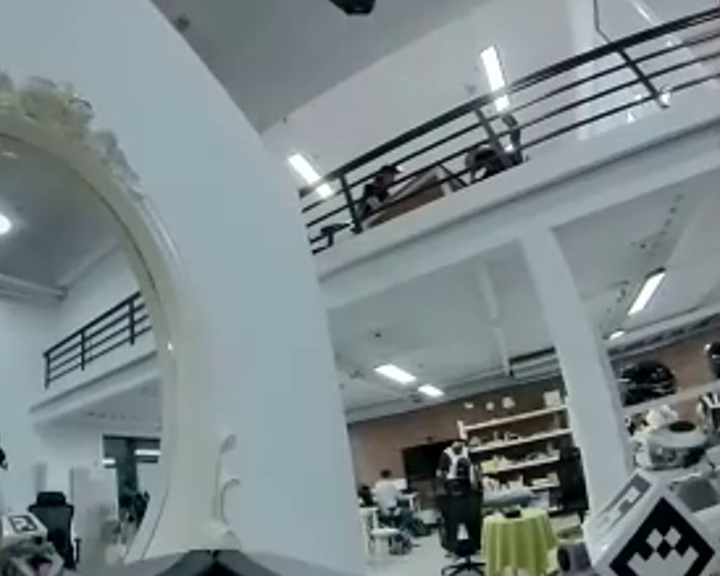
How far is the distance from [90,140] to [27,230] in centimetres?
15.0

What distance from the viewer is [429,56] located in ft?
14.90

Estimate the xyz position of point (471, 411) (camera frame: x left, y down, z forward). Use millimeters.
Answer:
(-2035, 2093, 7112)

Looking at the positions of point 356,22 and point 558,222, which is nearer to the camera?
point 558,222

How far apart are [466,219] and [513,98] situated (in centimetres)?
188.0

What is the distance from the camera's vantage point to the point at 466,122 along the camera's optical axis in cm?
438.7

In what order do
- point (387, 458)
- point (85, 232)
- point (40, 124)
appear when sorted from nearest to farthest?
1. point (40, 124)
2. point (85, 232)
3. point (387, 458)

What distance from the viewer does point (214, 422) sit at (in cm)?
47.3

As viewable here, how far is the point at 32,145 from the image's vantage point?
36.8cm

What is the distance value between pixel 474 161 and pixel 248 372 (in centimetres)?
382.7

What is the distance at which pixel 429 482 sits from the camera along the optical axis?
6631 millimetres

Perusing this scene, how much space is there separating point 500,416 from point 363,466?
8.444 ft

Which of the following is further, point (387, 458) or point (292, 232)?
point (387, 458)

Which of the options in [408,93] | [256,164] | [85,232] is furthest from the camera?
[408,93]

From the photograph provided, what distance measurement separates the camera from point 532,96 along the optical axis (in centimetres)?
435.4

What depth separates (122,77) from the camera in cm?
59.8

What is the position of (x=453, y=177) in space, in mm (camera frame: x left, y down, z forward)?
(-856, -986, 3778)

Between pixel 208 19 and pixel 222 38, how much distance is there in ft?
0.77

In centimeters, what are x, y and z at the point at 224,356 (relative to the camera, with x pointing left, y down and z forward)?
(19.8, 10.1, 56.5)

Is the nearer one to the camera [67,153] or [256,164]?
[67,153]

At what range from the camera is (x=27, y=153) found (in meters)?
0.37

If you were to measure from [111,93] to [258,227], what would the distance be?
17.73 inches

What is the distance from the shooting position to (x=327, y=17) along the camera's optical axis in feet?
12.89
